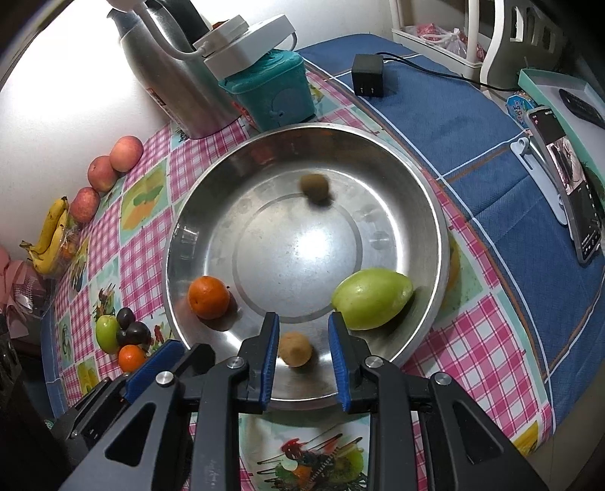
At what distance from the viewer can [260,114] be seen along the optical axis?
20.2 centimetres

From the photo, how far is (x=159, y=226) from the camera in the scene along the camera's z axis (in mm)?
254

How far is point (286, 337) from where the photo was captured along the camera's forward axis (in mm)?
156

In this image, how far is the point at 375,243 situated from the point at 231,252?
5.01 inches

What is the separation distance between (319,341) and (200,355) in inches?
3.37

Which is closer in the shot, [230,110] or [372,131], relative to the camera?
[372,131]

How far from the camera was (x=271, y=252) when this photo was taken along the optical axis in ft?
0.647

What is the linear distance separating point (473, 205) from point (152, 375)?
0.282 m

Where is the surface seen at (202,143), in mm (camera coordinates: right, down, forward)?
(-143, -167, 281)

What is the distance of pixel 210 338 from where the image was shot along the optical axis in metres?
0.176

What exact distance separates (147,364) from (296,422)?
0.117 m

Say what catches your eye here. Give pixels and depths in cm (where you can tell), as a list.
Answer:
- tangerine (209, 297): 16.8 cm
- steel bowl (435, 227): 13.5 cm
- stand (540, 181)
- green fruit (373, 298): 13.1 cm

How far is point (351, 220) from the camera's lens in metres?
0.186

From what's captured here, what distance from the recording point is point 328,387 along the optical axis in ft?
0.432

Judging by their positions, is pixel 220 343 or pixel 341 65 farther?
pixel 341 65

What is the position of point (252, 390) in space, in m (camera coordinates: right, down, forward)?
(-0.016, 0.044, 0.067)

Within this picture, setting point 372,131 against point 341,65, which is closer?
point 372,131

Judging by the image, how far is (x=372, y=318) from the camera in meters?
0.132
